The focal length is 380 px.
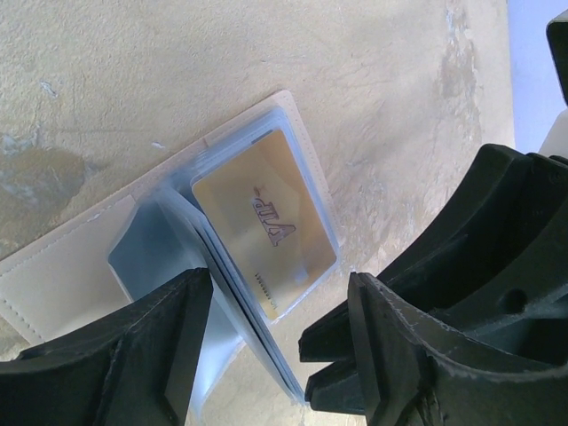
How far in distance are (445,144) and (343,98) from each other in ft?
0.495

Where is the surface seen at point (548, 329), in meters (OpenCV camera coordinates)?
(0.093, 0.041, 0.129)

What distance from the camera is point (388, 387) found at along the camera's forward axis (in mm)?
88

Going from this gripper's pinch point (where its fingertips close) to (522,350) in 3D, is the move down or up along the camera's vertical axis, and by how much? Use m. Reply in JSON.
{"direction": "down", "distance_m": 0.025}

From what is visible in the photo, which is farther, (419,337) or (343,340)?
(343,340)

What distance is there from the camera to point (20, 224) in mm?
137

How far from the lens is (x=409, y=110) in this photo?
0.991 feet

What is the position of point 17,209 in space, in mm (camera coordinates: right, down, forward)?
(-93, -1, 136)

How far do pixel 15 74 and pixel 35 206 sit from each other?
0.045m

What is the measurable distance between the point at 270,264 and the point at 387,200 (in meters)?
0.135

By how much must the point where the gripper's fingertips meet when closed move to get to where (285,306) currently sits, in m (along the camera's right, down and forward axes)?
(0.003, 0.025, 0.058)

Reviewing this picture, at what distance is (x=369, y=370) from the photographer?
0.359 ft

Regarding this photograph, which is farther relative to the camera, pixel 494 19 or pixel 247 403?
pixel 494 19

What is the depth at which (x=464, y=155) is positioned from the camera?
1.244ft

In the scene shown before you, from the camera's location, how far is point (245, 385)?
0.213 metres

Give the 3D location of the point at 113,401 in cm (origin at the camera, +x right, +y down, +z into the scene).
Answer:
(-3.2, 3.5, 7.1)

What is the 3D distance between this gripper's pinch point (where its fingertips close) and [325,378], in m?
0.041

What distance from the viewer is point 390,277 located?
157mm

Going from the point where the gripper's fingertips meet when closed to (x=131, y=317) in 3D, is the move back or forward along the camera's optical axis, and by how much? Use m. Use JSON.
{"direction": "back", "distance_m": 0.054}

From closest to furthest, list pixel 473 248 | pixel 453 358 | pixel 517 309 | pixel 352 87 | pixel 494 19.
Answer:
pixel 453 358 → pixel 517 309 → pixel 473 248 → pixel 352 87 → pixel 494 19

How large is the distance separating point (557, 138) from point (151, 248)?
0.176 meters

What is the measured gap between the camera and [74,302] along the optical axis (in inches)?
5.92

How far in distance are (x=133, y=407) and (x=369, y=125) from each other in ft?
0.767

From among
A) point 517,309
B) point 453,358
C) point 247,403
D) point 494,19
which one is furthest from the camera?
point 494,19

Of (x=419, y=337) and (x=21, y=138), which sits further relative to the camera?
(x=21, y=138)

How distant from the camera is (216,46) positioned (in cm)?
18.3

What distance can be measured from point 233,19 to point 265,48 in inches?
0.87
